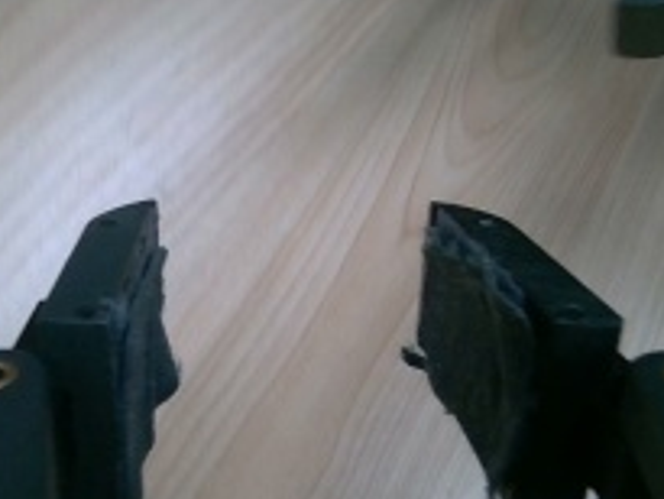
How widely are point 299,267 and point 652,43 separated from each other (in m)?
0.093

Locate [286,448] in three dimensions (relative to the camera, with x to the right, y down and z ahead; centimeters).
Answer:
(-1.1, 4.7, 16.7)

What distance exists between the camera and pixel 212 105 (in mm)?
200

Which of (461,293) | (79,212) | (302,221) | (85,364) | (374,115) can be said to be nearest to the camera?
(85,364)

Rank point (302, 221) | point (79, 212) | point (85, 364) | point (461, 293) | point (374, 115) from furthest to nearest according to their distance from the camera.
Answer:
point (374, 115), point (302, 221), point (79, 212), point (461, 293), point (85, 364)

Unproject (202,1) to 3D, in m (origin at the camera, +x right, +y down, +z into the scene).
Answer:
(-0.040, -0.077, 0.214)

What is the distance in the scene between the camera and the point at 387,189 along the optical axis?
0.691 ft

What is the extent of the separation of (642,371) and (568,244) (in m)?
0.159

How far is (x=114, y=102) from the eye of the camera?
0.188 meters

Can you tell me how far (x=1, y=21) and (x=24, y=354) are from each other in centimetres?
14.9

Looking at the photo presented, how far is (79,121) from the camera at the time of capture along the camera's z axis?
0.182 m

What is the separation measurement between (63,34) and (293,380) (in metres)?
0.116

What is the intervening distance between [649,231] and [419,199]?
8.1cm

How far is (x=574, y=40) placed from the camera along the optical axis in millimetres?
271

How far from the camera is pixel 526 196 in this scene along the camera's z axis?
0.230m

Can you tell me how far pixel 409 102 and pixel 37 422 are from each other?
185 millimetres

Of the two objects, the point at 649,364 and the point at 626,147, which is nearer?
the point at 649,364

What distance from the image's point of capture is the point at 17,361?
7.0 centimetres

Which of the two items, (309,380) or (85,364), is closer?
(85,364)

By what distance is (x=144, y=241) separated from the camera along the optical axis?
0.096 m

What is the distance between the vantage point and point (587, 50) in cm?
27.1

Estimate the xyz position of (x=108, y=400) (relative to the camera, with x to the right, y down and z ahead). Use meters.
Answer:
(-0.024, 0.017, 0.074)

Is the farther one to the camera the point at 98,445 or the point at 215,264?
the point at 215,264
